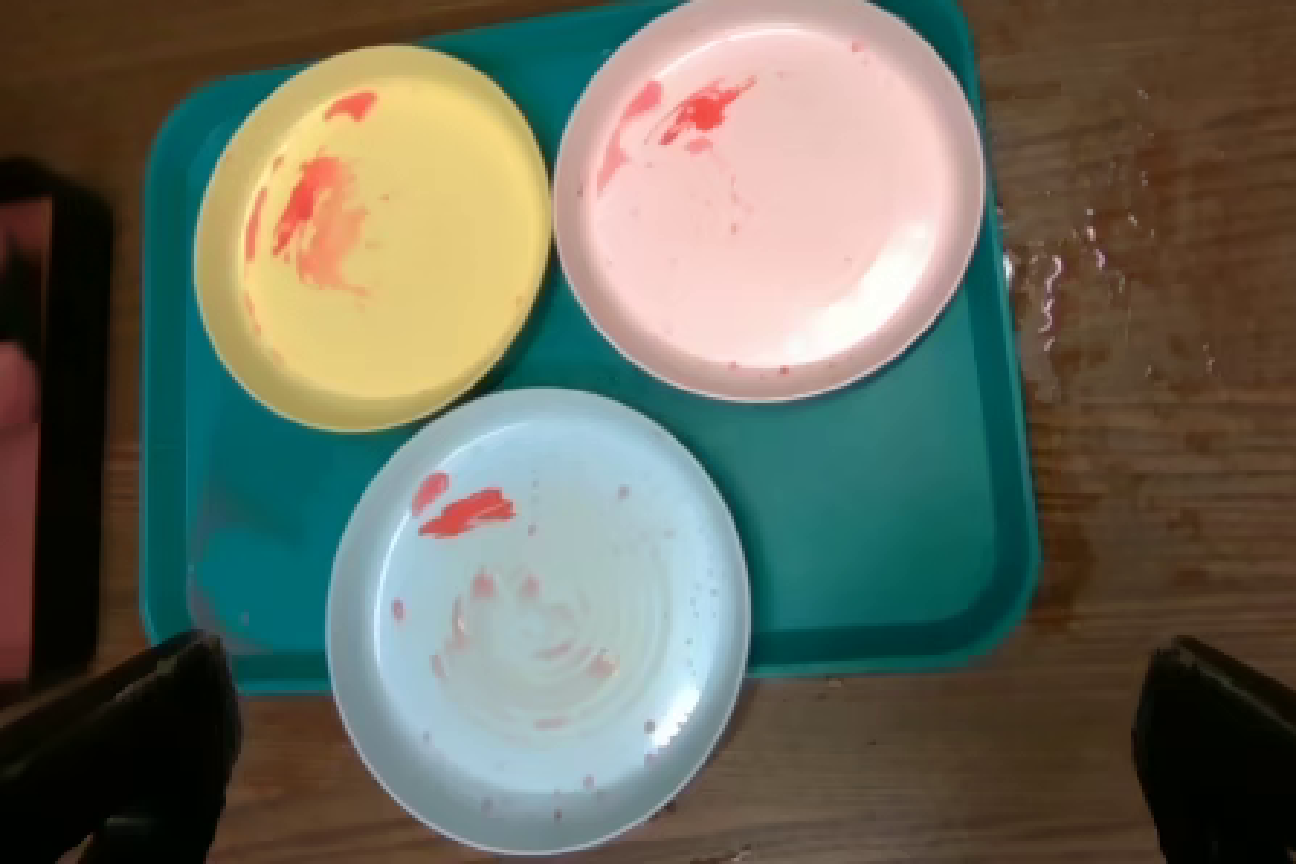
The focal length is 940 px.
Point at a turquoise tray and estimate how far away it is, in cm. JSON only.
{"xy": [874, 476], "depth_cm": 39.6}
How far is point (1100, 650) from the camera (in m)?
0.369
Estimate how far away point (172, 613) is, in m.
0.452
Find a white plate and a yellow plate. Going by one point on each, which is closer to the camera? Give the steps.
White plate: at (537, 601), depth ≈ 40.8 cm
Yellow plate: at (372, 239), depth ≈ 45.8 cm
Compare the depths: 40.8 < 45.8
Closer to the camera: white plate
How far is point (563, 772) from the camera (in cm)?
39.3
